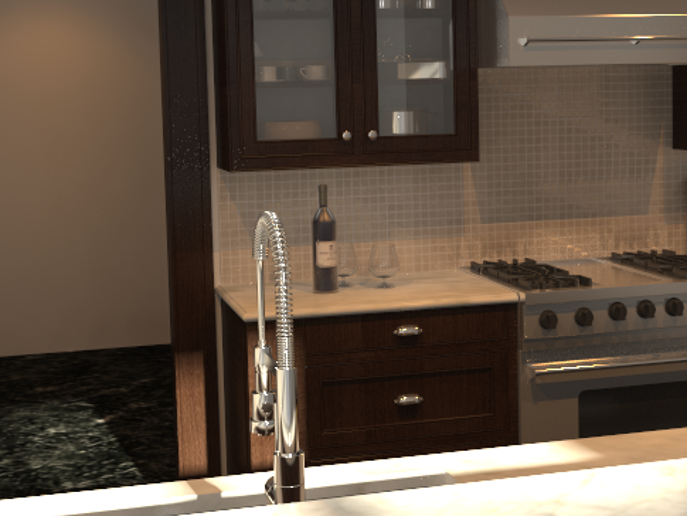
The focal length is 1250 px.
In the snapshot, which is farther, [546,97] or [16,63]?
[16,63]

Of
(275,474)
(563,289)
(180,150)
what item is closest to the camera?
(275,474)

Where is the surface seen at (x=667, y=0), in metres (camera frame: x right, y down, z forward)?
(1.14, -0.90, 4.31)

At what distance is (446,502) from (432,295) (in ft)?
8.75

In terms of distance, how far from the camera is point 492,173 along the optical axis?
481 centimetres

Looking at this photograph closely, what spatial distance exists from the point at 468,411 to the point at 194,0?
174 cm

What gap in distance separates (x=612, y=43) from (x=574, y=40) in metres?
0.16

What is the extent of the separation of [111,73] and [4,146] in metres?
0.80

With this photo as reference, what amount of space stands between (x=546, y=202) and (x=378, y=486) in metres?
2.75

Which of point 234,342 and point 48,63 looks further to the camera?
point 48,63

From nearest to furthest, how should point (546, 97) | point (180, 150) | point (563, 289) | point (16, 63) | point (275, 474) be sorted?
point (275, 474), point (563, 289), point (180, 150), point (546, 97), point (16, 63)

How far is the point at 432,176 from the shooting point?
4.75 metres

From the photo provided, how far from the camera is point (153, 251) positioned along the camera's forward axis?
318 inches

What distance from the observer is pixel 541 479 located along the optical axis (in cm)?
165

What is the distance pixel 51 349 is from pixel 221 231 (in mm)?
3746

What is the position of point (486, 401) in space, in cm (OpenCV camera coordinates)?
(49, 49, 427)

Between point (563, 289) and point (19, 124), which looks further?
point (19, 124)

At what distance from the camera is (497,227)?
15.9 ft

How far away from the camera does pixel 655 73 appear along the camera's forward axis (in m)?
4.92

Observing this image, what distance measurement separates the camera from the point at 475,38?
14.5 ft

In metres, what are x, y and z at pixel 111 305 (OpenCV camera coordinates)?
(-1.48, 0.30, 8.05)

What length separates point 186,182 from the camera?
14.8ft

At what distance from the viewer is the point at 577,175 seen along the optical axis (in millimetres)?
4891
